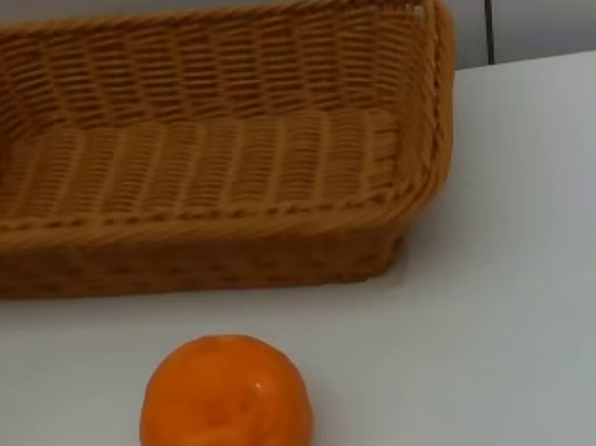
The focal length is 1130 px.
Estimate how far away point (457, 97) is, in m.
0.656
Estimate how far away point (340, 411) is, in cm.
50.4
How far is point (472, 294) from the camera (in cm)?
54.5
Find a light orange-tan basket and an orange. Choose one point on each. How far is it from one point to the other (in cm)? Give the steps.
Light orange-tan basket: at (262, 145), depth ≈ 64.5 cm
Orange: at (225, 417), depth ≈ 44.5 cm
Gap in the image plane ≈ 14.5 cm
Depth gap = 64.5 - 44.5 = 20.0 cm
Distance = sqrt(gap in the image plane^2 + depth gap^2) = sqrt(14.5^2 + 20.0^2) = 24.7 cm
